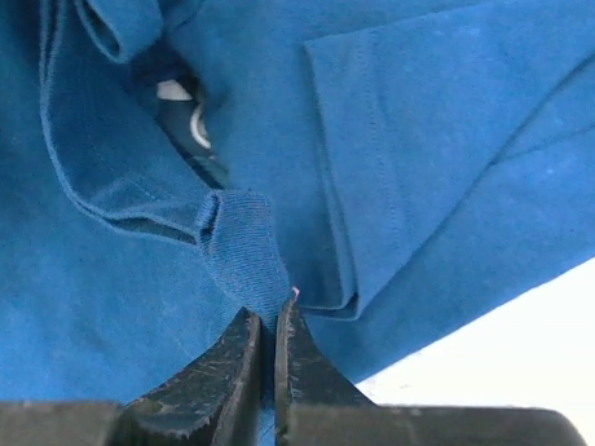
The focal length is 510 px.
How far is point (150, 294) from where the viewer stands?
206 mm

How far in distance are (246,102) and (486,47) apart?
89mm

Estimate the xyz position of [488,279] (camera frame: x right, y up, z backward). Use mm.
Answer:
(79, -24, -212)

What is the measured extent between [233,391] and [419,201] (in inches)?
5.19

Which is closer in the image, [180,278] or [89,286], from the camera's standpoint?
[180,278]

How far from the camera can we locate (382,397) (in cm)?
23.1

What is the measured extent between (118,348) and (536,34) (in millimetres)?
208

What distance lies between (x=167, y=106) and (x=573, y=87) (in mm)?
158

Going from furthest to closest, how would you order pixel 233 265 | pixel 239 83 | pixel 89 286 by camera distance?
pixel 89 286 > pixel 239 83 > pixel 233 265

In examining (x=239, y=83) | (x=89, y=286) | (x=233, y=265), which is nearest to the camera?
(x=233, y=265)

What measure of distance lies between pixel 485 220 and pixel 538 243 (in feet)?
0.083

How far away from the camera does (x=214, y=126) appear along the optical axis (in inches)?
7.73

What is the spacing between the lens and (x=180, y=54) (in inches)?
7.68

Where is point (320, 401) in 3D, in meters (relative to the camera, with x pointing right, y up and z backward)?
(0.003, -0.028, -0.077)

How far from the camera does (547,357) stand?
22.3 cm

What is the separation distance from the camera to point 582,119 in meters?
0.197

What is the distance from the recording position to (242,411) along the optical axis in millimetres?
80

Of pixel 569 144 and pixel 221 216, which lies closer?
pixel 221 216

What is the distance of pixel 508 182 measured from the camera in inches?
8.04

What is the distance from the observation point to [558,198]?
0.206 m

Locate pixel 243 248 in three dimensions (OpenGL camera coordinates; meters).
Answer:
(-0.014, -0.007, -0.135)

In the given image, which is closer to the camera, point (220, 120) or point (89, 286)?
point (220, 120)

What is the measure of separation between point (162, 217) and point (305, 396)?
8.1cm
